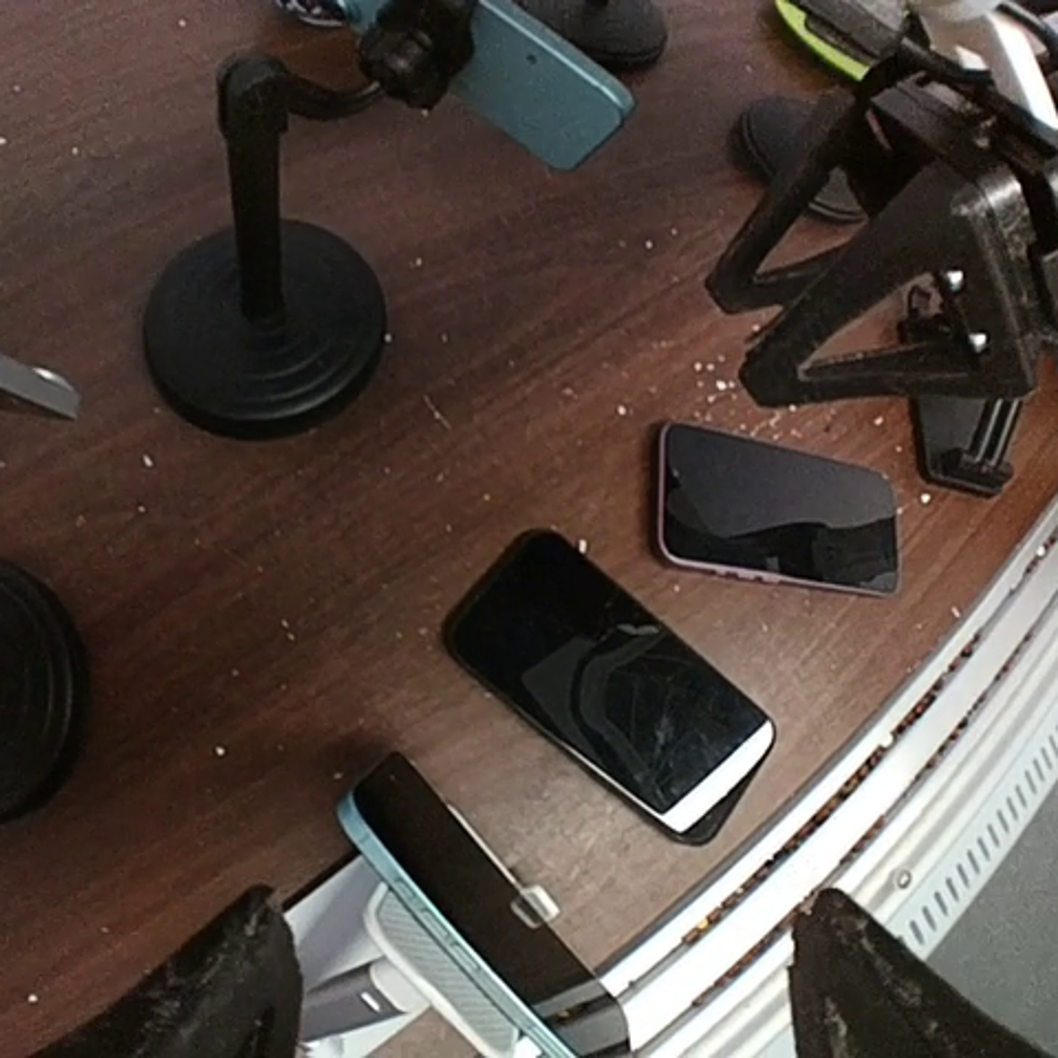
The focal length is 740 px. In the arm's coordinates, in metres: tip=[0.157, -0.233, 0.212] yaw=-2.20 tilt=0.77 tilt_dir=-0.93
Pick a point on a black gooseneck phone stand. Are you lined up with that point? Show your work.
Black gooseneck phone stand: at (265, 318)
Spot straight below the gripper: (425, 842)
Offset right in the image ≈ -0.076 m
Offset up in the image ≈ 0.205 m
Image right, in the arm's axes = (cos(yaw), sin(yaw)) = (cos(-2.20), sin(-2.20)) = (-0.589, -0.808)
Image up, in the arm's axes = (-sin(yaw), cos(yaw)) = (0.808, -0.589)
Move = offset right × image right + offset up × image up = -0.076 × (-0.589, -0.808) + 0.205 × (0.808, -0.589) = (0.210, -0.059) m
Target = tip + move = (0.157, -0.233) + (0.210, -0.059) = (0.367, -0.292) m
Distance to move = √(0.210² + (-0.059)²) = 0.218 m
Lined up (within 0.02 m)? 0.218 ≥ 0.02, so no
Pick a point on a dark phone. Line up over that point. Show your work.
Dark phone: at (746, 508)
Spot straight below the gripper: (425, 842)
Offset right in the image ≈ 0.154 m
Offset up in the image ≈ 0.147 m
Image right, in the arm's axes = (cos(yaw), sin(yaw)) = (cos(-2.20), sin(-2.20)) = (-0.589, -0.808)
Image up, in the arm's axes = (-sin(yaw), cos(yaw)) = (0.808, -0.589)
Move = offset right × image right + offset up × image up = 0.154 × (-0.589, -0.808) + 0.147 × (0.808, -0.589) = (0.028, -0.211) m
Target = tip + move = (0.157, -0.233) + (0.028, -0.211) = (0.185, -0.444) m
Distance to move = √(0.028² + (-0.211)²) = 0.213 m
Lined up before the move (within 0.02 m)? 0.213 ≥ 0.02, so no
